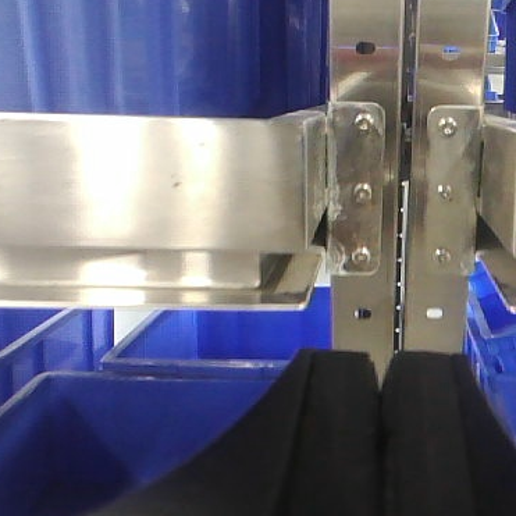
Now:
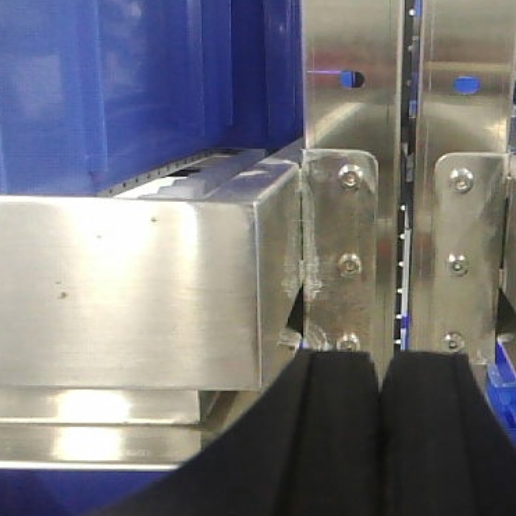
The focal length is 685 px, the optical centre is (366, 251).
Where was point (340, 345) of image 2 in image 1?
[353, 263]
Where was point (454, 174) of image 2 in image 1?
[441, 122]
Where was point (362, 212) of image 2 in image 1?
[372, 150]
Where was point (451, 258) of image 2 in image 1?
[440, 188]
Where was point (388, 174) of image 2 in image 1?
[392, 124]
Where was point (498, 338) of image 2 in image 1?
[477, 252]
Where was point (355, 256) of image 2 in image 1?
[367, 185]
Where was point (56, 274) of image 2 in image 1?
[171, 170]
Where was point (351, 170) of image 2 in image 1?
[364, 117]
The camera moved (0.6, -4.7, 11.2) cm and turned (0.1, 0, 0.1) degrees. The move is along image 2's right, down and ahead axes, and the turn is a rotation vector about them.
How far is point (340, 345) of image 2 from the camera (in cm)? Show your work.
Same point in image 1: (353, 263)
Lens distortion: small
Corrected for the turn = (353, 263) rotated by (-0.1, 0, -0.1) degrees = (353, 264)
Parallax in y = 264 - 345 = -81 px
Pixels from centre = 264 - 251 = 13 px
Depth = (focal length × move down - pixels from centre × move ahead) / parallax = (685 × (-4.7) - 13 × 11.2) / (-81) = (-3219.5 - 145.6) / (-81) = -3365.1 / (-81) = 41.5 cm
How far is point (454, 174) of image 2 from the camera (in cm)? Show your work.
Same point in image 1: (441, 122)
Lens distortion: small
Corrected for the turn = (441, 122) rotated by (-0.1, 0, -0.1) degrees = (441, 123)
Parallax in y = 123 - 174 = -51 px
Pixels from centre = 123 - 251 = -128 px
Depth = (focal length × move down - pixels from centre × move ahead) / parallax = (685 × (-4.7) - (-128) × 11.2) / (-51) = (-3219.5 - (-1433.6)) / (-51) = -1785.9 / (-51) = 35.0 cm
